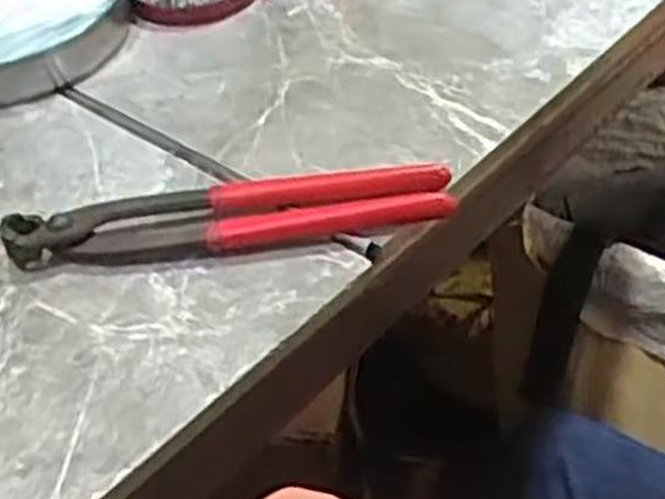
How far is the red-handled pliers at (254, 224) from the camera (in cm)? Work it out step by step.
Edge pixels: (4, 250), (443, 189)
Real size across the view ≈ 20.5 cm
Size in the image = √((443 - 4)² + (250 - 189)²) = 443 px
Focal length ≈ 920 px
Distance from the camera = focal length × real size / size in the image = 920 × 20.5 / 443 = 42.6 cm
